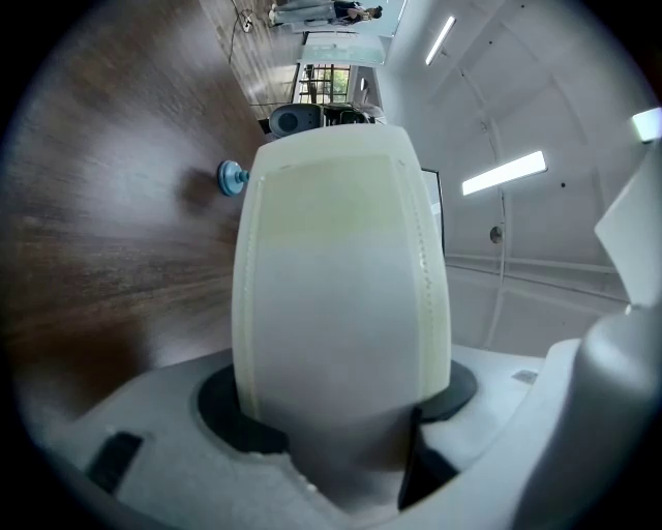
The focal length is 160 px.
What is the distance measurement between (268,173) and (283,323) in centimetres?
9.2

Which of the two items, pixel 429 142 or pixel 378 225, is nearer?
pixel 378 225

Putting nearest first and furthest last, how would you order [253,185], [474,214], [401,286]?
[401,286] < [253,185] < [474,214]

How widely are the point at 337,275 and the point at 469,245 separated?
361.3cm

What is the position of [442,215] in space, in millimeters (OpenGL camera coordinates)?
(728, 306, -905)

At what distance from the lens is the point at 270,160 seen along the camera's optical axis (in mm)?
93

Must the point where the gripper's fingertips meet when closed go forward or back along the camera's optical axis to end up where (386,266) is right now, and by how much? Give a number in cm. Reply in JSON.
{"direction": "back", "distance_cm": 3.9}

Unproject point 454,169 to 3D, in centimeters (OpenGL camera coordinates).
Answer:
(271.4, 207.2, -268.7)

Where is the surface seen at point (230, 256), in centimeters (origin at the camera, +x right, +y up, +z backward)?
(-23.9, 1.2, -32.4)

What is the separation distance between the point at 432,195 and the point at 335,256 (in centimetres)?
114.9

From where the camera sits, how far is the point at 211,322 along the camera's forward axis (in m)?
0.253

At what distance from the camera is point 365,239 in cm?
7.4

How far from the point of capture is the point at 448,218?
9.560ft

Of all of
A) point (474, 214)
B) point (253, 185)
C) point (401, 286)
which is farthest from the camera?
point (474, 214)

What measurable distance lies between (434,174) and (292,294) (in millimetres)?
1257

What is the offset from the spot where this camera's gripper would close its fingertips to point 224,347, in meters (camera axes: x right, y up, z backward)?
(-0.250, -0.138, -0.172)

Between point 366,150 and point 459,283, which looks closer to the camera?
point 366,150

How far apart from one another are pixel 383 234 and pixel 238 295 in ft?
0.275

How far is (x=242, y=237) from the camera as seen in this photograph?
0.085m

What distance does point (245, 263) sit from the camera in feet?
0.265

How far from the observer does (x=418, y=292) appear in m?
0.069

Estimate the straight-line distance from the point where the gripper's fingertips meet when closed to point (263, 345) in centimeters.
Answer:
6.0

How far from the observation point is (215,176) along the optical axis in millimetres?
248

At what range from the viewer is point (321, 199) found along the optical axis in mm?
81

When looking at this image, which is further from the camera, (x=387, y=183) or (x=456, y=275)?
(x=456, y=275)

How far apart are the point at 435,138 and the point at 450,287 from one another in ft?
11.308

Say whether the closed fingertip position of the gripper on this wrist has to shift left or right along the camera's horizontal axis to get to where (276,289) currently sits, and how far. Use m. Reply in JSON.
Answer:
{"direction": "left", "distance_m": 0.037}
